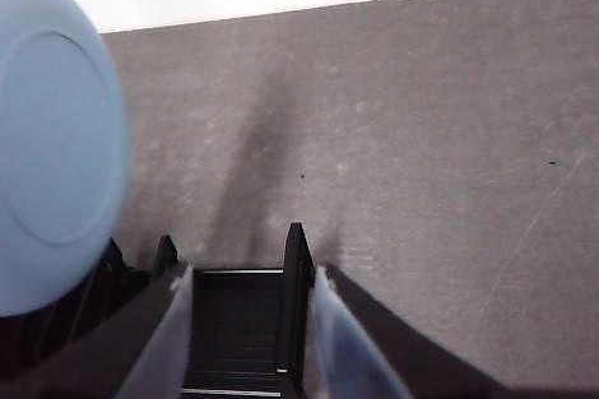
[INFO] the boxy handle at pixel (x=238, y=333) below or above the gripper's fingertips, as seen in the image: below
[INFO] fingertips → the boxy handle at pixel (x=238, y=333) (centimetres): 35.5
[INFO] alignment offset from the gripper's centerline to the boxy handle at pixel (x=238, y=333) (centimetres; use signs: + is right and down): (-1.2, 22.6)
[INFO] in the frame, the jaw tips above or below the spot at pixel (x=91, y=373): above
